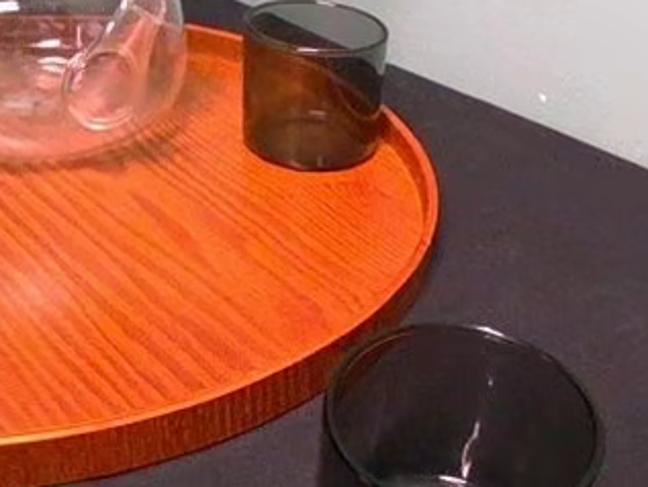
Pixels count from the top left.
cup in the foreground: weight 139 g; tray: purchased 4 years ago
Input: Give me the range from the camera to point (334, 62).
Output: 36.1 centimetres
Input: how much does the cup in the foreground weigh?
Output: 139 g
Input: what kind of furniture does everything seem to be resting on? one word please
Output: table
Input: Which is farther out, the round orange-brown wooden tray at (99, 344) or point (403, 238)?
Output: Point (403, 238)
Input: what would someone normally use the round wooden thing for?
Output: it's a tray, used for carrying or serving drinks and food.
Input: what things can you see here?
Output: there's a round orange wooden tray, two dark see-through cups and a clear glass vessel.
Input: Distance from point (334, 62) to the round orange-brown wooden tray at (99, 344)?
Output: 16.0 centimetres
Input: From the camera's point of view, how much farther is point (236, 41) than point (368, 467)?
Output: 26.3 centimetres
